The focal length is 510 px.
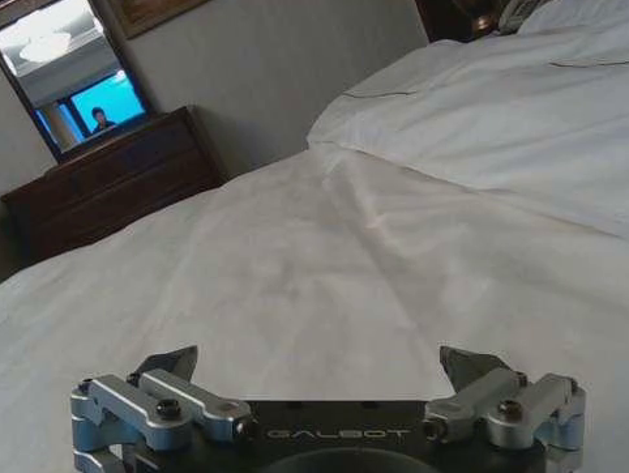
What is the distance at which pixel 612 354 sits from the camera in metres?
0.277

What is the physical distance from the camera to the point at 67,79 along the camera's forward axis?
3.074 m

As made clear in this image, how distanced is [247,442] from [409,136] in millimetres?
626

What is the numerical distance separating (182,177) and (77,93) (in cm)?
93.5

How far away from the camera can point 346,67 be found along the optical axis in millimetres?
3316

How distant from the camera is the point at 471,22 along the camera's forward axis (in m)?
2.127

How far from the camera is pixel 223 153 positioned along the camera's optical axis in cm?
336.1

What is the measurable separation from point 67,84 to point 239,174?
1.190 meters

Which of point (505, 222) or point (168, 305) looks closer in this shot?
point (505, 222)

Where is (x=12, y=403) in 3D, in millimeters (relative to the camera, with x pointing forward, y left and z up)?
(562, 342, -189)

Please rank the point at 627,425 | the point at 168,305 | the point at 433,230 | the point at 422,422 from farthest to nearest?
the point at 168,305 → the point at 433,230 → the point at 627,425 → the point at 422,422

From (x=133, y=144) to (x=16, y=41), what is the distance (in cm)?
104.0

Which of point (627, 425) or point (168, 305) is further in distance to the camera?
point (168, 305)

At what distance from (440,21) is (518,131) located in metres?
2.983

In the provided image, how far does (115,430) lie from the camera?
0.530 feet

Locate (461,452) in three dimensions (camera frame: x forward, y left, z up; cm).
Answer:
(12.4, -3.5, -5.2)

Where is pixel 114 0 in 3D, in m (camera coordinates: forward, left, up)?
(3.023, 1.205, 1.418)

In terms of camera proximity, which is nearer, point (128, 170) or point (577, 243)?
point (577, 243)

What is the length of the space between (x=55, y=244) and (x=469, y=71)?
107.82 inches

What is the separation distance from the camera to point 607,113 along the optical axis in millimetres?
396

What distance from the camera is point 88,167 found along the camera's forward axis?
109.40 inches

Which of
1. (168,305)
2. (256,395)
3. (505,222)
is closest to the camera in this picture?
(256,395)

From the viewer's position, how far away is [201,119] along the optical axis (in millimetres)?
3282
